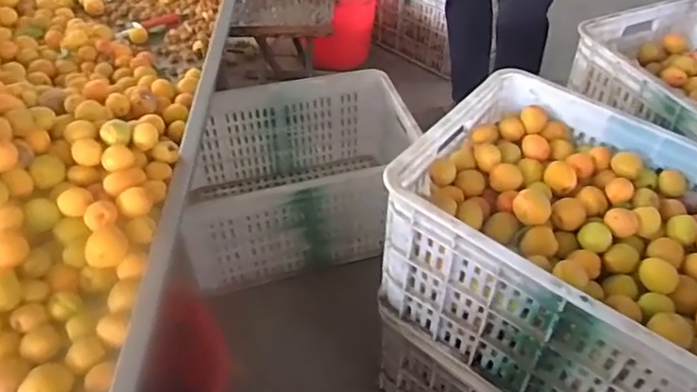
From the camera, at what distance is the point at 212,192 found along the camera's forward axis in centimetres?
146.9

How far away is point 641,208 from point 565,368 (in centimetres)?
22.8

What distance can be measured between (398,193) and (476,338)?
0.246 m

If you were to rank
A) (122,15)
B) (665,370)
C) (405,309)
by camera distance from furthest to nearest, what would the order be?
(122,15) > (405,309) > (665,370)

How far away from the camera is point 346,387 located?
1.146m

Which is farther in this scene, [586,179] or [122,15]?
[122,15]

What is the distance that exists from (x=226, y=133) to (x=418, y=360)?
740 mm

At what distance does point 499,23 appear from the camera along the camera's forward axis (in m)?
1.217

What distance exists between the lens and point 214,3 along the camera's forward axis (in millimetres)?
1317

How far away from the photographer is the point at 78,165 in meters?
0.813

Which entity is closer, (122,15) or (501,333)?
(501,333)

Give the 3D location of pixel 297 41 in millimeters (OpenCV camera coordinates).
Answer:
(-143, -441, 1575)

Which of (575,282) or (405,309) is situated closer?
(575,282)

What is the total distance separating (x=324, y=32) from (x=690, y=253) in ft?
3.537

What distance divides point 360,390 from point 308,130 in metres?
0.651

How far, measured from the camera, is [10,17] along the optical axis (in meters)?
1.213

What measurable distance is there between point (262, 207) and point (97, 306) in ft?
1.387

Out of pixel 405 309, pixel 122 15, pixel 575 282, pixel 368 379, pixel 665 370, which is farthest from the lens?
pixel 122 15

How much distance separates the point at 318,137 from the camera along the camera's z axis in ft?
4.848

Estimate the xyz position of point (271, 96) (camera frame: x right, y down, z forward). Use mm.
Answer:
(-186, -245, 1363)

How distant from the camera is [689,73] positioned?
39.47 inches

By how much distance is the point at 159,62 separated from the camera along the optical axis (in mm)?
1177

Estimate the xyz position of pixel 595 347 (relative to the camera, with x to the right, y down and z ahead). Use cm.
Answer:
(28.2, 17.1, 63.7)
